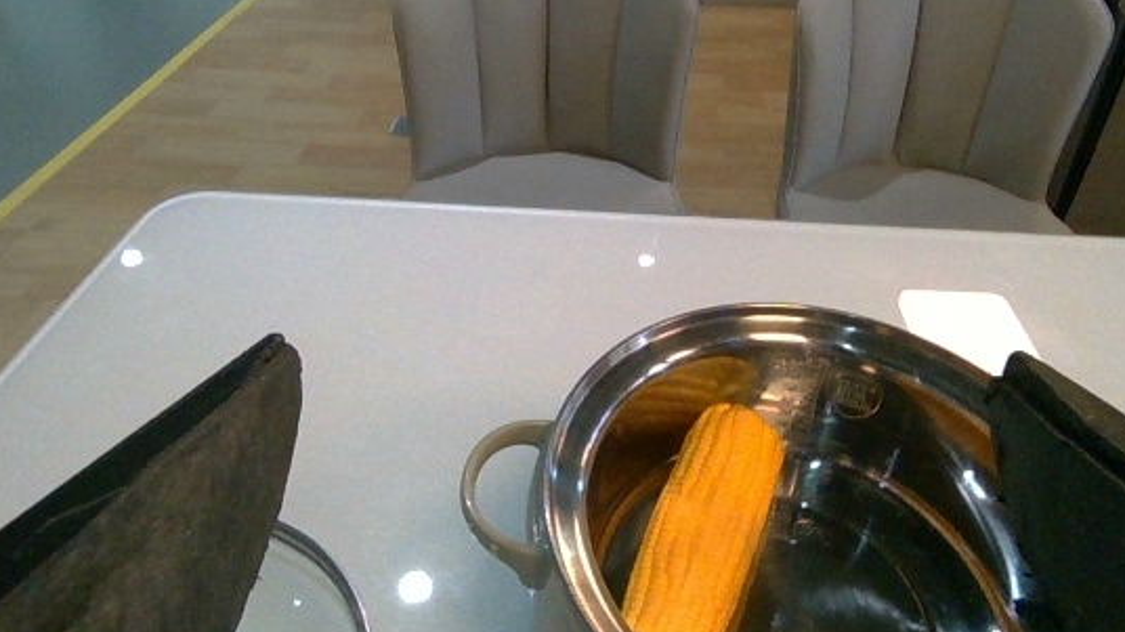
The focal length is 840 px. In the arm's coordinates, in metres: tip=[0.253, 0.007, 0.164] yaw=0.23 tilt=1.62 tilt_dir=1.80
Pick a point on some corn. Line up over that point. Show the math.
Corn: at (695, 565)
Where the gripper would land: below the picture
Error right in the picture ≈ 0.054 m
Error up in the picture ≈ 0.170 m
Picture right, in the arm's axes = (cos(yaw), sin(yaw)) = (cos(0.23), sin(0.23)) = (0.974, 0.228)
Picture up, in the arm's axes = (-sin(yaw), cos(yaw)) = (-0.228, 0.974)
Move = error right × picture right + error up × picture up = 0.054 × (0.974, 0.228) + 0.170 × (-0.228, 0.974) = (0.014, 0.178) m
Target = tip + move = (0.253, 0.007) + (0.014, 0.178) = (0.267, 0.185) m
Length of the move = √(0.014² + 0.178²) = 0.179 m
Lined up before the move (within 0.02 m)? 0.179 ≥ 0.02, so no
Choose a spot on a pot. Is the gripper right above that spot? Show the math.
Pot: at (890, 580)
Where the gripper would land: below the picture
Error right in the picture ≈ 0.161 m
Error up in the picture ≈ 0.200 m
Picture right, in the arm's axes = (cos(yaw), sin(yaw)) = (cos(0.23), sin(0.23)) = (0.974, 0.228)
Picture up, in the arm's axes = (-sin(yaw), cos(yaw)) = (-0.228, 0.974)
Move = error right × picture right + error up × picture up = 0.161 × (0.974, 0.228) + 0.200 × (-0.228, 0.974) = (0.111, 0.232) m
Target = tip + move = (0.253, 0.007) + (0.111, 0.232) = (0.364, 0.239) m
Length of the move = √(0.111² + 0.232²) = 0.257 m
Lined up (within 0.02 m)? 0.257 ≥ 0.02, so no
